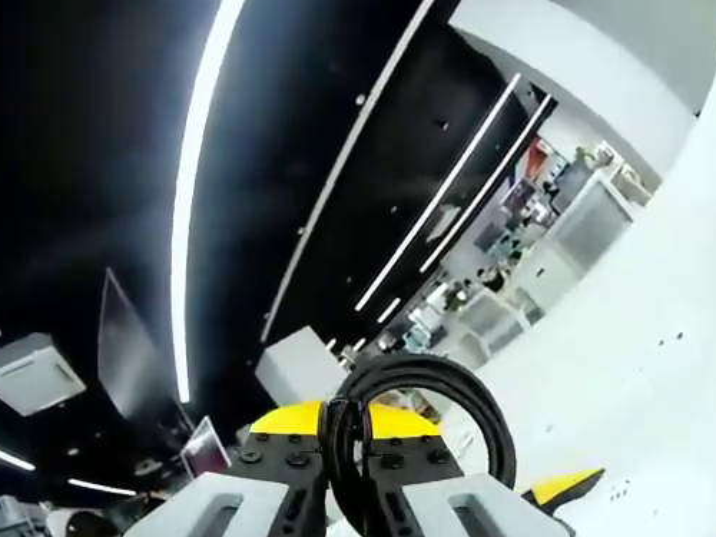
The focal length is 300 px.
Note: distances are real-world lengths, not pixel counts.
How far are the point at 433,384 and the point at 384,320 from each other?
5.57 metres

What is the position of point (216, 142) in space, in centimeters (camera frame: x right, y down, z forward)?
(-101.4, -92.5, 189.9)

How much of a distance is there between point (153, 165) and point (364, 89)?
5.967ft

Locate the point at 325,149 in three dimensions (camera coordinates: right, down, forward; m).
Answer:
(-0.287, -1.088, 2.614)

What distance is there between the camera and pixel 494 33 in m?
1.76

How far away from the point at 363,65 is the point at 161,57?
158.7 cm

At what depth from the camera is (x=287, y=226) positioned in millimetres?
3050

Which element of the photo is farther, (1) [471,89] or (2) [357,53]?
(1) [471,89]

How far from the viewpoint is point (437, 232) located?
500.8 centimetres

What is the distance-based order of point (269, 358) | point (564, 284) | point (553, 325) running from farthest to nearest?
point (269, 358)
point (564, 284)
point (553, 325)

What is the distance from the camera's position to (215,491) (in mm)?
51

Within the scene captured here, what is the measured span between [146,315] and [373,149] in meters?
2.90

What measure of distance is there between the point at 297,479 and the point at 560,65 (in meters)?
2.76

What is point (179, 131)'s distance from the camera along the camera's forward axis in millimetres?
1637

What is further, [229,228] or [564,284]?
[229,228]

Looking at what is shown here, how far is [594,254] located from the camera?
113.1 cm

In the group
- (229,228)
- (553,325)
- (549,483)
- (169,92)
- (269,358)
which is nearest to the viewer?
(549,483)

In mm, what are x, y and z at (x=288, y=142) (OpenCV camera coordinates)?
(-569, -1053, 2327)

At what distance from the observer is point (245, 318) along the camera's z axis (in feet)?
12.07

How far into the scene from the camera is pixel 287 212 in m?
2.91

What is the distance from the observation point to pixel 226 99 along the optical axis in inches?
66.93

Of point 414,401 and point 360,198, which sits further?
point 360,198

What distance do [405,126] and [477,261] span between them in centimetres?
258.2
